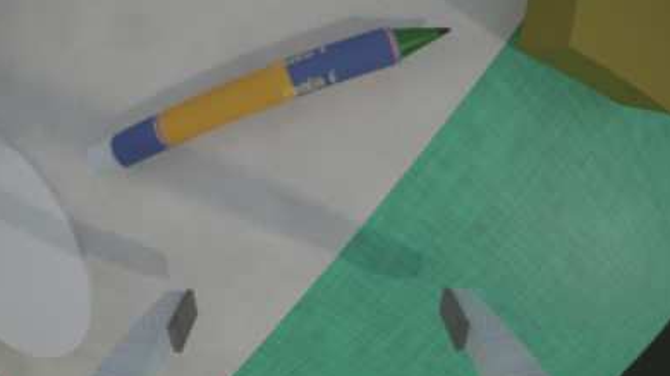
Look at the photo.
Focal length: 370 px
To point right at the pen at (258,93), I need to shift 1 cm to the left and 6 cm up.
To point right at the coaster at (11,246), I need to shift 12 cm to the left and 1 cm up.
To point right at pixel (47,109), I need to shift 9 cm to the left and 6 cm up.
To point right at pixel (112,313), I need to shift 8 cm to the left and 2 cm down.
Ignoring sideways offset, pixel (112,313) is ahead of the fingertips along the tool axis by 1 cm.
